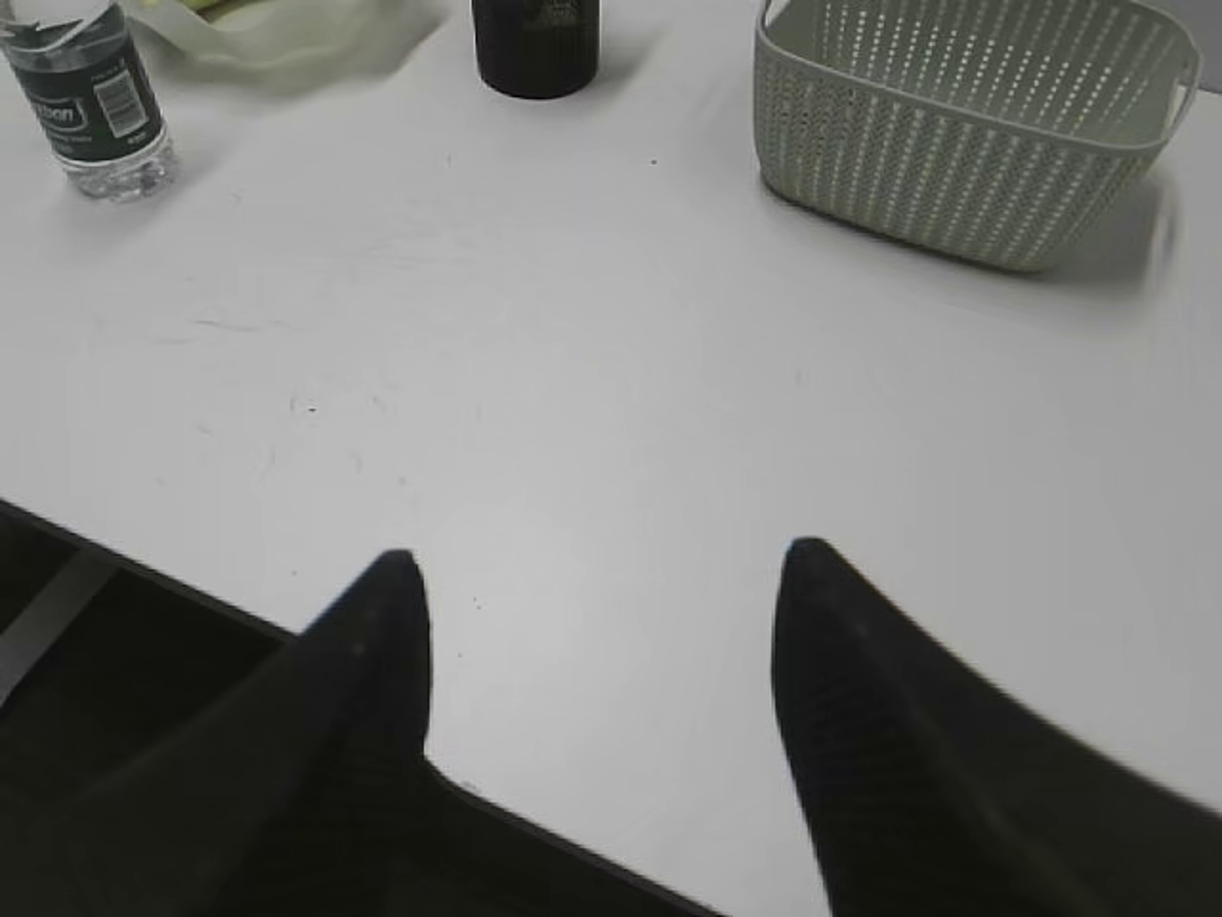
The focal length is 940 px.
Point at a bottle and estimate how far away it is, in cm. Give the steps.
Position in the image: (69, 48)
Endpoints: (35, 112), (144, 71)
Span in pixels = √((144 − 35)² + (112 − 71)²) = 116 px
Physical span ≈ 5.6 cm
Depth = focal length × physical span / span in pixels = 940 × 5.6 / 116 = 45.4 cm
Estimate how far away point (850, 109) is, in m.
0.45
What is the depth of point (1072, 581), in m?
0.38
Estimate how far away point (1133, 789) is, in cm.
6.9
